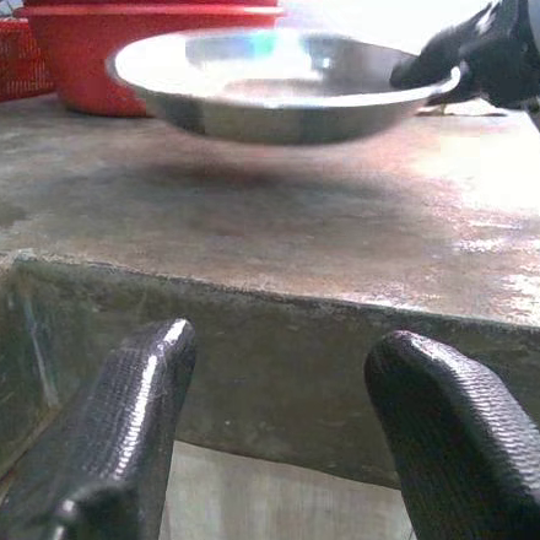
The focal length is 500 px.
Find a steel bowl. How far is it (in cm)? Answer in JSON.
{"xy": [277, 86], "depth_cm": 31.4}
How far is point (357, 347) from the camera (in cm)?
15.9
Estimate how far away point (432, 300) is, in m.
0.16
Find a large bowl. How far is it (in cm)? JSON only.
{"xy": [74, 30], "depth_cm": 42.1}
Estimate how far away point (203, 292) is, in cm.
16.8
